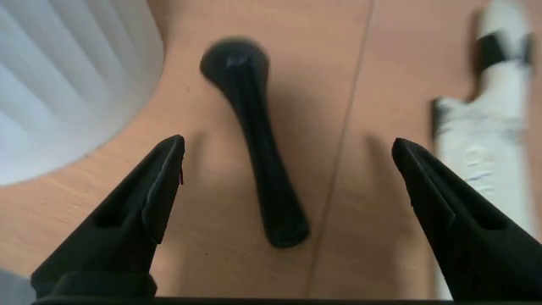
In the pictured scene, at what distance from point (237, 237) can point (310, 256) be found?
1.83 inches

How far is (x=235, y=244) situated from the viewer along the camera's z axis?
6.73 inches

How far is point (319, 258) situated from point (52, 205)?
0.564ft

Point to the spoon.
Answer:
(253, 145)

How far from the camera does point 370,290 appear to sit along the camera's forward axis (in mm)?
164

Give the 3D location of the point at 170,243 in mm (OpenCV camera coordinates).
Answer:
(-60, 56, 169)

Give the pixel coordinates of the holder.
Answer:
(69,76)

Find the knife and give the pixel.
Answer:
(486, 152)

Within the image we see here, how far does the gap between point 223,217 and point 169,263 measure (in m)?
0.041

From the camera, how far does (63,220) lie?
0.561ft

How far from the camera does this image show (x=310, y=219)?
7.03 inches

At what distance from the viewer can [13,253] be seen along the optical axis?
0.163 m

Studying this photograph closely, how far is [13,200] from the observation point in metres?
0.177

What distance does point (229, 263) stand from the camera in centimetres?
16.6

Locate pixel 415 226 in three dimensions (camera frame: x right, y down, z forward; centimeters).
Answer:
(9.6, 4.9, 18.0)

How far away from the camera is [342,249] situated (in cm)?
17.1

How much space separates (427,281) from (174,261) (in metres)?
0.155
